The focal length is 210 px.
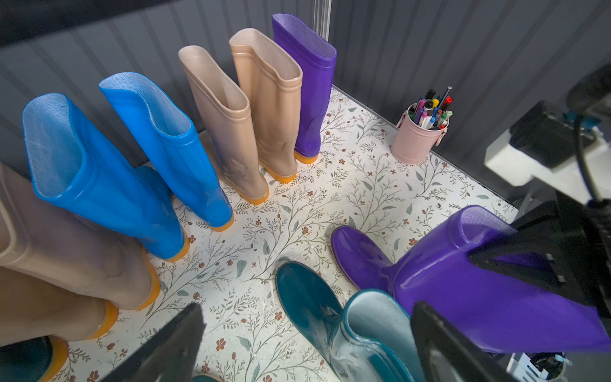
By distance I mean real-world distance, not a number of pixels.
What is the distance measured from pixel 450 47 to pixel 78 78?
76.8cm

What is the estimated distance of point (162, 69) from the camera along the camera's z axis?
481mm

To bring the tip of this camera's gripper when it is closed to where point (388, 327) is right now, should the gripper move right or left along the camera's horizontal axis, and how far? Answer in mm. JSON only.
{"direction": "right", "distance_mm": 58}

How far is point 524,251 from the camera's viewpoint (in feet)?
0.583

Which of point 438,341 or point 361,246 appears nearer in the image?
point 438,341

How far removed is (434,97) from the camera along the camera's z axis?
56.9 centimetres

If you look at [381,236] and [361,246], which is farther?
[381,236]

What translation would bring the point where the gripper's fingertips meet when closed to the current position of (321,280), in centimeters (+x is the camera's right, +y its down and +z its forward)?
(2.9, 10.2, 29.2)

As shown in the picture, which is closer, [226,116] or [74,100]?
[226,116]

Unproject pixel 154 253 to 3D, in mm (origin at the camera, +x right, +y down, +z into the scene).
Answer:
(-274, 108, 388)

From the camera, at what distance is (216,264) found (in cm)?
43.1

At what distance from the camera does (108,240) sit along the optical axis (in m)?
0.325

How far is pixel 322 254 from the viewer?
1.466 ft

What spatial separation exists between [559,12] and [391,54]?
0.310 metres

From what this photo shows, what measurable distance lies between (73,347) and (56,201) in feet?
1.052

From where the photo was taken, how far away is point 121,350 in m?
0.356

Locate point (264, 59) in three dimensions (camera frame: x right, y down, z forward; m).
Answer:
(-0.063, -0.187, 0.327)

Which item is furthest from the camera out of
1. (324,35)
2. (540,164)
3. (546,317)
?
(324,35)

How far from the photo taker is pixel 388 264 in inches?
15.75

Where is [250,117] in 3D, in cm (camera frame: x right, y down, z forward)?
(-7.4, -9.2, 28.8)

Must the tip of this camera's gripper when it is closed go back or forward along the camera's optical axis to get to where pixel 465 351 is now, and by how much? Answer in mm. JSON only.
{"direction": "back", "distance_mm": 30}

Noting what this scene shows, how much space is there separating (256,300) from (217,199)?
189 millimetres

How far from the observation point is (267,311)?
0.392 m

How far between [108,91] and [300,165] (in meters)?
0.382

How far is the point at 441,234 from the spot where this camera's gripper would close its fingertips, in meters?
0.194

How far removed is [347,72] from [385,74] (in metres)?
0.147

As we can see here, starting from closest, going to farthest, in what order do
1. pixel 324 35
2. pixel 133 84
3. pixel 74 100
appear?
pixel 133 84
pixel 74 100
pixel 324 35
